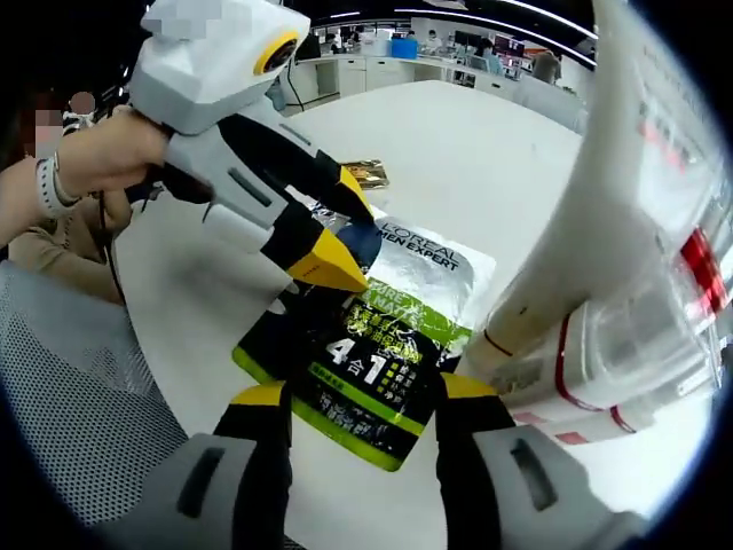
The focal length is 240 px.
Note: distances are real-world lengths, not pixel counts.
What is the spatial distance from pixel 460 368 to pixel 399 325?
1.76 inches

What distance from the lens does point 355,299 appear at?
0.150 metres

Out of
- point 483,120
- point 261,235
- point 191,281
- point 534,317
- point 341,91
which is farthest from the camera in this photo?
point 341,91

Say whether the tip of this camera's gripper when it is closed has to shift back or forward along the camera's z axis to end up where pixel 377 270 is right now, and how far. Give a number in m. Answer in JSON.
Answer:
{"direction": "forward", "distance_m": 0.035}

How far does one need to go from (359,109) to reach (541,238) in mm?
458

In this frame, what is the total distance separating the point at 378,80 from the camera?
1.936 m

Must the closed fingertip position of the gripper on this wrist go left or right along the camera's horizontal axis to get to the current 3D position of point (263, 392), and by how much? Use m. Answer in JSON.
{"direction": "left", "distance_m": 0.056}

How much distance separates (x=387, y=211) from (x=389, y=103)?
385mm

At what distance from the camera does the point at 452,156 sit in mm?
268

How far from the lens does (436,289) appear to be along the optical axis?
15.4cm

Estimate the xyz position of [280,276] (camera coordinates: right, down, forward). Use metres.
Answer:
(-0.060, 0.001, 0.164)

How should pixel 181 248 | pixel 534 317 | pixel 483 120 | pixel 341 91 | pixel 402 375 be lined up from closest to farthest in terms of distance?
1. pixel 534 317
2. pixel 402 375
3. pixel 181 248
4. pixel 483 120
5. pixel 341 91

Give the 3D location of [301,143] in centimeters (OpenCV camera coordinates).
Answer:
(-4.1, -8.6, 13.9)

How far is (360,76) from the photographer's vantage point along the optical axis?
1985 mm

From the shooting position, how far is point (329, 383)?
0.120 m

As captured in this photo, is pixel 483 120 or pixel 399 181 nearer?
pixel 399 181

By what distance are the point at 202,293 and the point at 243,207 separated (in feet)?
0.362

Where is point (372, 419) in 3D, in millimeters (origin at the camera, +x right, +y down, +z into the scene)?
(4, 75, 108)

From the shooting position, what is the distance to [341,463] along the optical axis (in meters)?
0.095

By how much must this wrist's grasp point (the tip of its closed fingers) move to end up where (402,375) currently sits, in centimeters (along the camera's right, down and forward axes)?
(0.9, -0.1, -0.6)

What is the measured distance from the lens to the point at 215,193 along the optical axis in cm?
8.0

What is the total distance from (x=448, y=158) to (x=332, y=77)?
3519mm

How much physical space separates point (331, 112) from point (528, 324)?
471mm

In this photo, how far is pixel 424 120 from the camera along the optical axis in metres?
0.354

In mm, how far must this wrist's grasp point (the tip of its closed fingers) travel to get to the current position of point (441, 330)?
42

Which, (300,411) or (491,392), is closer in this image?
(491,392)

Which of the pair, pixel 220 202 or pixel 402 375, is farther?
pixel 402 375
